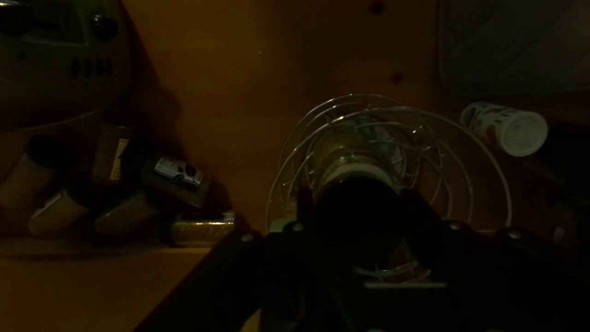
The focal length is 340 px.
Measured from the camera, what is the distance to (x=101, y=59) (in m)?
0.315

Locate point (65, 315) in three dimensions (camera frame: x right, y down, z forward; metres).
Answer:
(-0.219, 0.140, 0.320)

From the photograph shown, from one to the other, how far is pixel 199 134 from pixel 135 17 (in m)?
0.142

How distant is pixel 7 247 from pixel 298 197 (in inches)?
18.24

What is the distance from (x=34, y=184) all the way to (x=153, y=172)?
0.145 meters

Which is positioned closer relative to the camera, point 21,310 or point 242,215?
point 21,310

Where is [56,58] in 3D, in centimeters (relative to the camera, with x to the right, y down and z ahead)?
(-18.9, -8.6, 26.6)

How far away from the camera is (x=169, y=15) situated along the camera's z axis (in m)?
0.367

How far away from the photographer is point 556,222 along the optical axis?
0.396m

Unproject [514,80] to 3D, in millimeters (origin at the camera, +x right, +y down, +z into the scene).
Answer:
(241, -96, 374)

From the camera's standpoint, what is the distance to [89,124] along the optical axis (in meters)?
0.412

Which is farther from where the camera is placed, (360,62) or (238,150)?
(238,150)

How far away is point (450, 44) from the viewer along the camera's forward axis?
36.4 centimetres

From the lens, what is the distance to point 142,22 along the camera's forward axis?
369mm

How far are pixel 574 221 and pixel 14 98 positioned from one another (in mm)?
536

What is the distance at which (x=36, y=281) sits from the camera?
0.366 metres

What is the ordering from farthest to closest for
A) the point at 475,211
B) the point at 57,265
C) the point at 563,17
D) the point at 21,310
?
1. the point at 475,211
2. the point at 57,265
3. the point at 563,17
4. the point at 21,310

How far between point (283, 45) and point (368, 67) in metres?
0.098

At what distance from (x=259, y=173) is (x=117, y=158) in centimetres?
16.2

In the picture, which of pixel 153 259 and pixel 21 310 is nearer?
pixel 21 310

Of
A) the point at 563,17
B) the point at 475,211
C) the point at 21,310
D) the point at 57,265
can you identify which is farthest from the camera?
the point at 475,211

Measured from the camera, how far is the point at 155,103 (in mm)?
398

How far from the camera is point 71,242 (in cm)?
42.4
